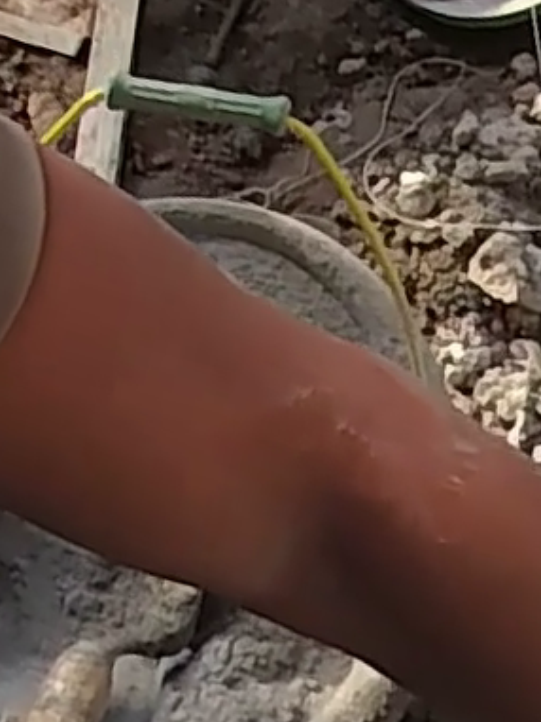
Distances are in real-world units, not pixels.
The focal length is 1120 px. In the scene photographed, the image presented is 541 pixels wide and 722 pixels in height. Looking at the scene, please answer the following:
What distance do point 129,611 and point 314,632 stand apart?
9.51 inches

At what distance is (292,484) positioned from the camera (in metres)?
0.301

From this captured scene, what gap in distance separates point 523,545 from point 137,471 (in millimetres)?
105

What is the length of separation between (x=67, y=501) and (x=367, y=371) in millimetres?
89

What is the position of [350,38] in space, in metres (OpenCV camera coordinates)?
(0.068, -0.272, 0.917)

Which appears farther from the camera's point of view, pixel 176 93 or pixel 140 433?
pixel 176 93

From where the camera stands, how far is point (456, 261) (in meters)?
0.810

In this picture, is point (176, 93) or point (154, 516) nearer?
point (154, 516)

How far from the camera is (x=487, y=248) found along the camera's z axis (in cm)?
79.0

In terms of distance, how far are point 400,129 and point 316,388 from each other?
0.606 metres

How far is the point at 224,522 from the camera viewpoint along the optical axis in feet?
0.984

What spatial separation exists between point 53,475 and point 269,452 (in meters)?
0.056

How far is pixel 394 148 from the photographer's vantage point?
0.865 m

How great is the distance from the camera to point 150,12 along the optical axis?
0.923m

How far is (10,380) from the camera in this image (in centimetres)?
28.2

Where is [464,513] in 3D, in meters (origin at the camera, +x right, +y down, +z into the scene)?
(0.053, 0.041, 0.305)

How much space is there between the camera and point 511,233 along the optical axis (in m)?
0.806

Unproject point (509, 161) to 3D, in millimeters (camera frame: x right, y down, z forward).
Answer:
(187, -156, 854)

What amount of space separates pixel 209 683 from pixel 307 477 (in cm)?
25.2

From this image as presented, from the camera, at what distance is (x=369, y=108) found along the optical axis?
0.889 meters
